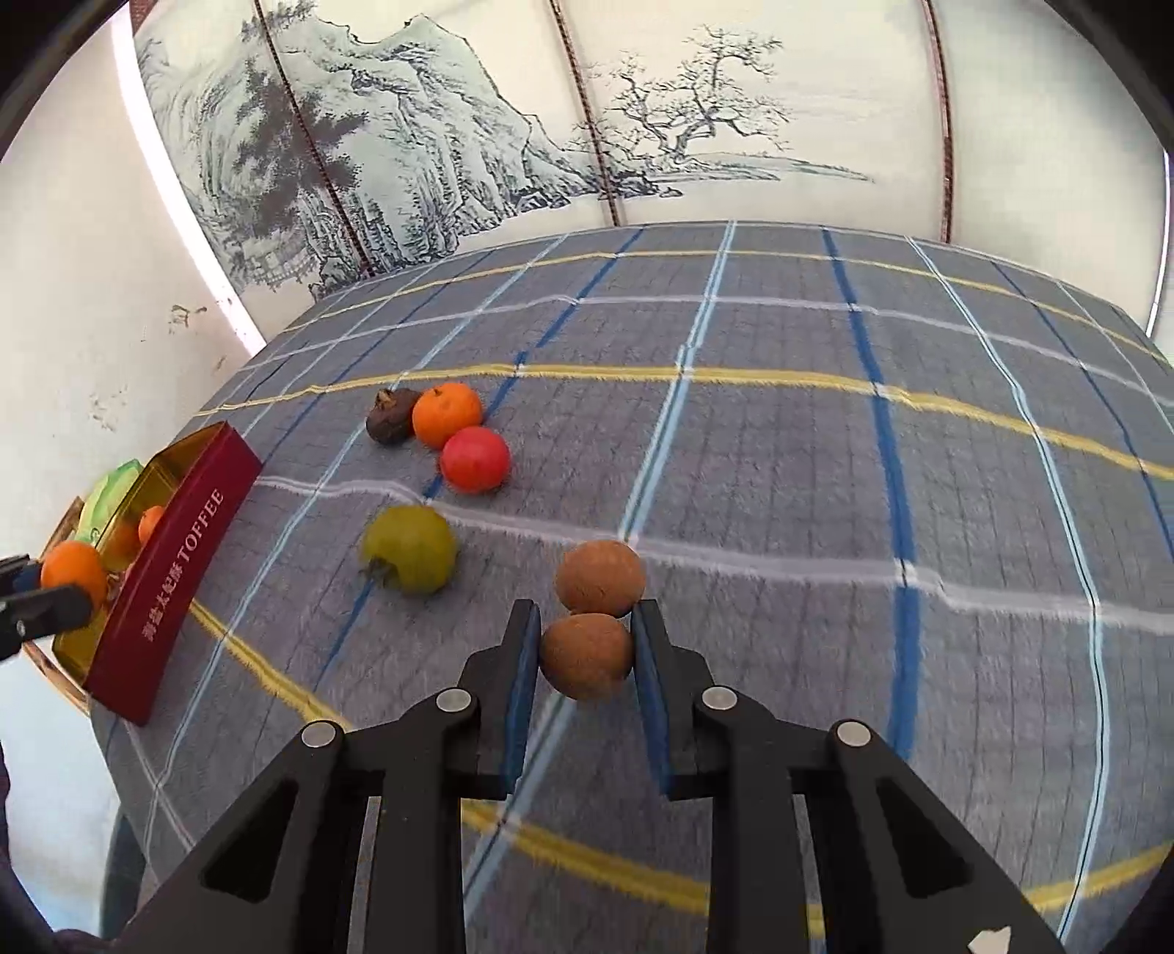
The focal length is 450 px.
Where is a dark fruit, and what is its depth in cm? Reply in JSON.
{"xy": [389, 422], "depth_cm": 24.3}
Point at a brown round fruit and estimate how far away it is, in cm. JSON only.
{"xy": [585, 654], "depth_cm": 10.6}
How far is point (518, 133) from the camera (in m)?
0.502
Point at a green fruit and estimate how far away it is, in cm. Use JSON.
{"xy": [409, 544], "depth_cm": 15.5}
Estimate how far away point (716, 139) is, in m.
0.436
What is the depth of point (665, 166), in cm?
49.5
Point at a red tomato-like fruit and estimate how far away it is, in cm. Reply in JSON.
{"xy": [475, 459], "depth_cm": 19.2}
